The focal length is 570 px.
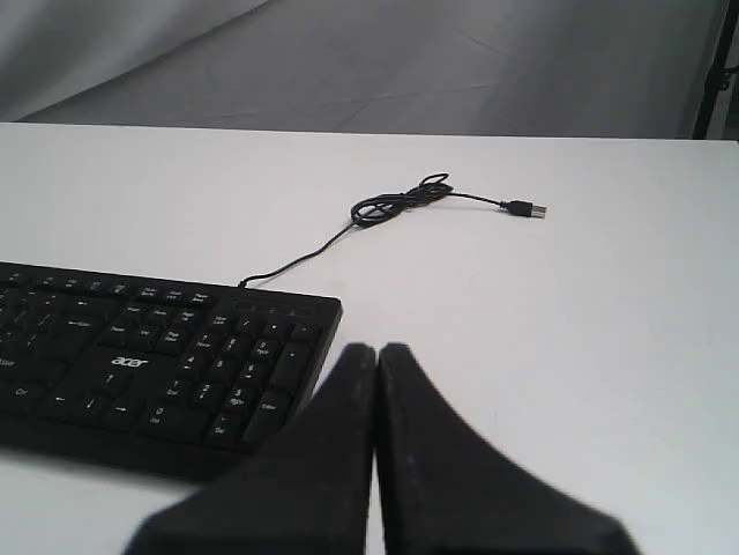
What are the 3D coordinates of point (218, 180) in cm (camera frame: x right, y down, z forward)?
(-15.4, -7.6, 58.6)

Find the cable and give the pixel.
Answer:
(393, 207)

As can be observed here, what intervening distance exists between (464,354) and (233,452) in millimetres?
156

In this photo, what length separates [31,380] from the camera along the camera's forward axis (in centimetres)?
33.2

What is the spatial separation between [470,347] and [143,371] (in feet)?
0.663

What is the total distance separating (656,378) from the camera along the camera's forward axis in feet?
1.137

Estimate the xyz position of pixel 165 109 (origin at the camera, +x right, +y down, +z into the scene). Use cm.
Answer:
(-41.7, -29.9, 117.7)

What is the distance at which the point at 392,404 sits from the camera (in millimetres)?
92

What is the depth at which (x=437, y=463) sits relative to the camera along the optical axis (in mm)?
71

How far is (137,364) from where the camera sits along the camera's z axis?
0.339 metres

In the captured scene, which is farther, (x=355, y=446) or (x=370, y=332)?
(x=370, y=332)

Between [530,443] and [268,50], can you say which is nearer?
[530,443]

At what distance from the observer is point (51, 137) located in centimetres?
69.6

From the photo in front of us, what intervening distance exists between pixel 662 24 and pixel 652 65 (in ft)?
0.218

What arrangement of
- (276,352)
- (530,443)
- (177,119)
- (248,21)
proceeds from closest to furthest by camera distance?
1. (530,443)
2. (276,352)
3. (248,21)
4. (177,119)

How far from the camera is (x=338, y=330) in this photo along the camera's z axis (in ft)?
1.283

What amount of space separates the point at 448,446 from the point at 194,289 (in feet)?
1.141

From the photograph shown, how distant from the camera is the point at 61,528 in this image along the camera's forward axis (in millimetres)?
275
